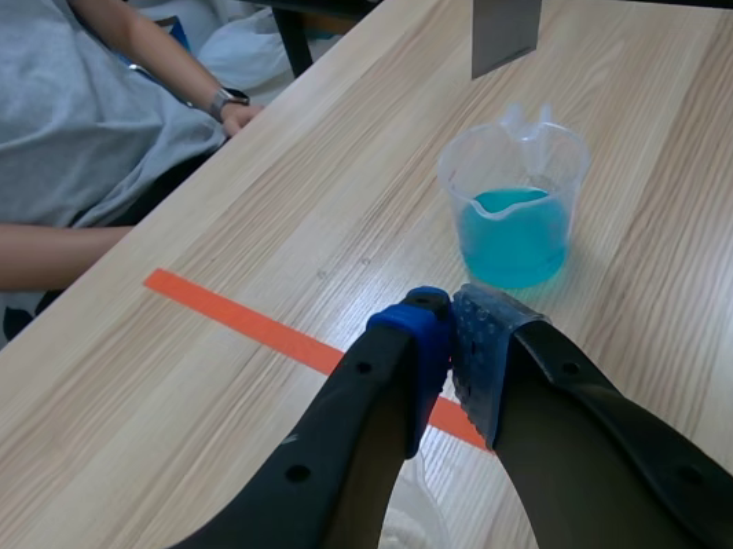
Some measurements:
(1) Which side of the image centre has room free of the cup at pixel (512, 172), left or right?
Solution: left
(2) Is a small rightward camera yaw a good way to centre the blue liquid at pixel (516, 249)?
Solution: yes
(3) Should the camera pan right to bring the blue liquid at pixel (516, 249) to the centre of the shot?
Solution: yes
